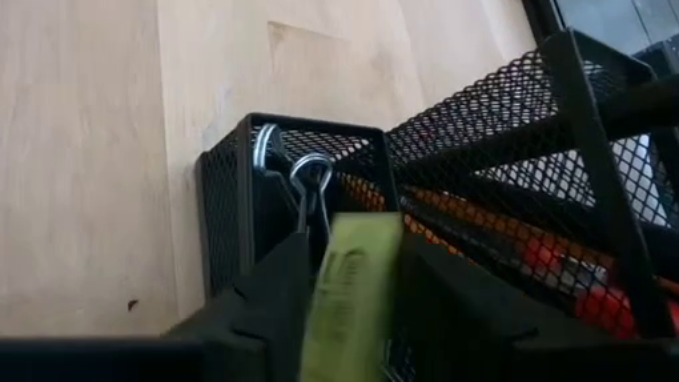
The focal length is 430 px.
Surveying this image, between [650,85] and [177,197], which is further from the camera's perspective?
[177,197]

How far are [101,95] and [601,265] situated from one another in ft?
0.46

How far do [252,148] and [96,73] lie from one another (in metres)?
0.06

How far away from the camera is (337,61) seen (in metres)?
0.20

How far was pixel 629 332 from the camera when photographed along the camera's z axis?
0.09 metres

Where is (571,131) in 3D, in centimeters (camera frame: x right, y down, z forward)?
(5.1, -1.3, 9.8)

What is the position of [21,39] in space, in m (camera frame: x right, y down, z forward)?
(-0.092, -0.044, 0.116)

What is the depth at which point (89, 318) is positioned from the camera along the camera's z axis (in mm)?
110

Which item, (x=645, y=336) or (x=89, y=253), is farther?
(x=89, y=253)

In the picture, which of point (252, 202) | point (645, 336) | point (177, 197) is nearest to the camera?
point (645, 336)

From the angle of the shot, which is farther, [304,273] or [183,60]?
[183,60]

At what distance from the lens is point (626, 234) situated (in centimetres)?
8.8

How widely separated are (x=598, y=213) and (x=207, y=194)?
0.335 ft

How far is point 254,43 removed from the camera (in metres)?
0.17

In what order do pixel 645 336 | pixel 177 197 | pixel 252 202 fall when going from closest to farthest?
pixel 645 336, pixel 252 202, pixel 177 197

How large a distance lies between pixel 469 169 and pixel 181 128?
9.2cm

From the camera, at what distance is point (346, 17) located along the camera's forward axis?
0.691 feet

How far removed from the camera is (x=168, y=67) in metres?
0.14

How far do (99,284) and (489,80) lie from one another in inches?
4.72

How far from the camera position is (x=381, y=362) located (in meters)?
0.09

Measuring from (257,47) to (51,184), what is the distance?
0.09 m

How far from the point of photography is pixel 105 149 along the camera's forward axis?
12.3cm

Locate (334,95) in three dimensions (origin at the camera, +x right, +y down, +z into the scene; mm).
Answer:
(-2, -43, 191)
